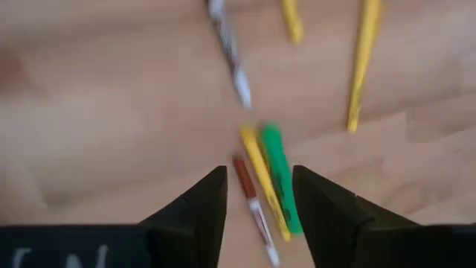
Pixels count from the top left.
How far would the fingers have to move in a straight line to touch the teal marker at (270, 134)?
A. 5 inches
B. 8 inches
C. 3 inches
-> A.
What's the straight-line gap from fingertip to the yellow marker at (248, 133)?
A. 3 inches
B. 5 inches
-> B.
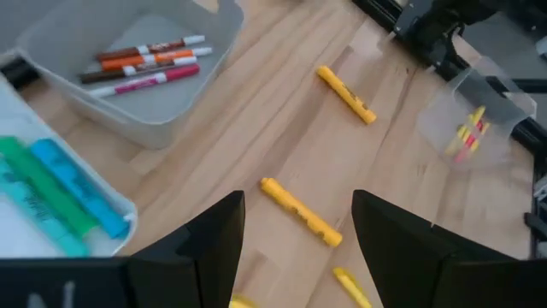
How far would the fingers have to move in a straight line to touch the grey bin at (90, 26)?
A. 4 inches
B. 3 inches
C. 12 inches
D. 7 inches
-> C.
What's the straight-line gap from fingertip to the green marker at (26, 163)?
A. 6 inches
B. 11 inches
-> B.
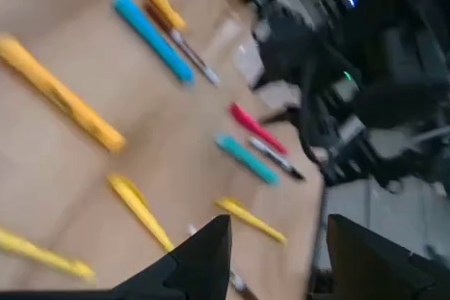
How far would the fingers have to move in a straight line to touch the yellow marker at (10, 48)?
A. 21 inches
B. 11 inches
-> B.
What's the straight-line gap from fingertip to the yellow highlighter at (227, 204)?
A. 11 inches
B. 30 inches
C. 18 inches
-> A.
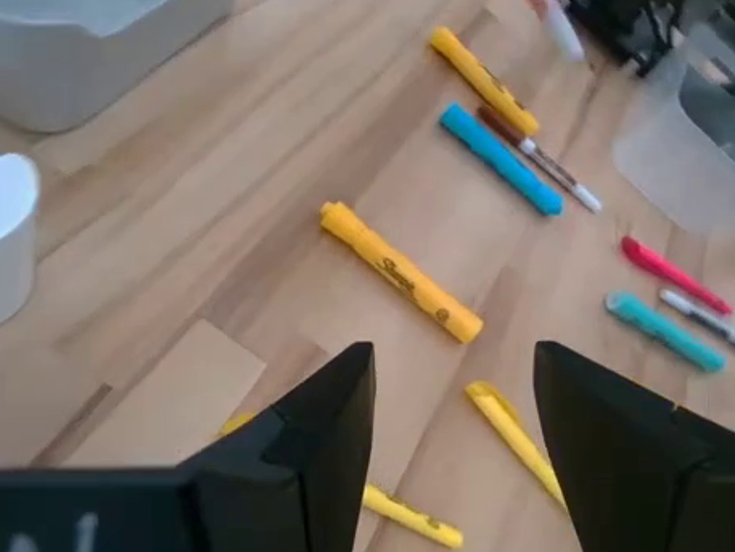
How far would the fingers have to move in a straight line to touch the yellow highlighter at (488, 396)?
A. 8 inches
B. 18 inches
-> A.
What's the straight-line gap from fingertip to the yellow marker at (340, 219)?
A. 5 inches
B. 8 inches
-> B.
